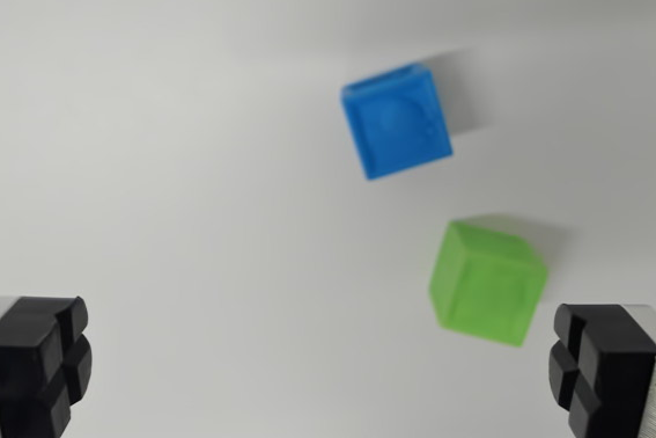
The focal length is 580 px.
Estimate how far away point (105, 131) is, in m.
0.40
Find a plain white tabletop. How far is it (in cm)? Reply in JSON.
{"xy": [162, 115], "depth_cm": 40.0}
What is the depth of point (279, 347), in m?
0.44
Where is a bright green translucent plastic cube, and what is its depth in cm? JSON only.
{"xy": [486, 283], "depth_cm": 37.0}
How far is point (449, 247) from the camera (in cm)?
39.9
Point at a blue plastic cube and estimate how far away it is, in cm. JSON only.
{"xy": [396, 124], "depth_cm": 34.9}
